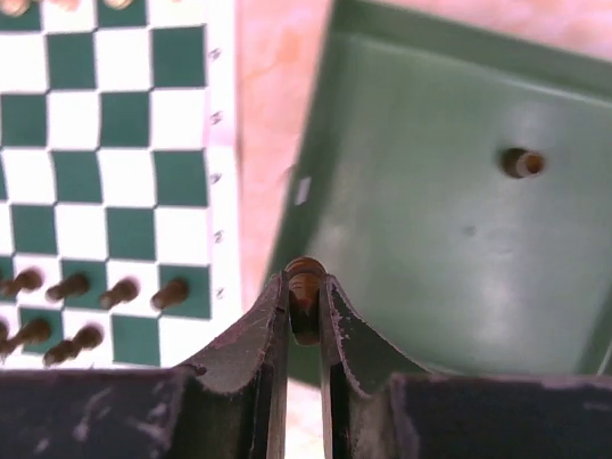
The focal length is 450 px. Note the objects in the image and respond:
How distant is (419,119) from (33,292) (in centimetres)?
28.7

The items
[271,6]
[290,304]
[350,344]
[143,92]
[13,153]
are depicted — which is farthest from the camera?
[13,153]

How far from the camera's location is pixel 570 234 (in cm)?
24.2

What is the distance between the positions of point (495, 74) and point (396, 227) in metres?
0.099

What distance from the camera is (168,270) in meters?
0.295

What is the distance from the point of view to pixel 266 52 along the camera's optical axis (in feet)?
0.856

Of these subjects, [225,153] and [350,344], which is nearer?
[350,344]

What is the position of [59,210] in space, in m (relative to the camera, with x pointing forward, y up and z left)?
(0.305, 0.013, 0.167)

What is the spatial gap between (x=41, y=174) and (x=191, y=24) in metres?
0.144

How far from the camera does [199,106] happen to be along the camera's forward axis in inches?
10.77

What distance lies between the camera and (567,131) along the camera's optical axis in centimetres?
23.4

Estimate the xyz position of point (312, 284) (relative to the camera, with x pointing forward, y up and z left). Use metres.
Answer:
(0.144, -0.018, -0.002)

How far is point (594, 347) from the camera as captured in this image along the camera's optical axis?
248 mm

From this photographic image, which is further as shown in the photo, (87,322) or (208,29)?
(87,322)

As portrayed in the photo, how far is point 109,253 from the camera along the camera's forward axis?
0.302 m

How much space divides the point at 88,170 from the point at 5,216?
76 millimetres

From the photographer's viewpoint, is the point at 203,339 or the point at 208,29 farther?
the point at 203,339

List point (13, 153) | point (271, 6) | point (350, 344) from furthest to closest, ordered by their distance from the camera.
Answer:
point (13, 153) → point (271, 6) → point (350, 344)

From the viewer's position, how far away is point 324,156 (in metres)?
0.263

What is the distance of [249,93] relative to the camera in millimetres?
267

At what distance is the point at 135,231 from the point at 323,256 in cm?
12.6

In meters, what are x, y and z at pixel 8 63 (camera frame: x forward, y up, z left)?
(0.295, 0.110, 0.196)

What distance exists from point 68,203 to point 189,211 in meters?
0.087
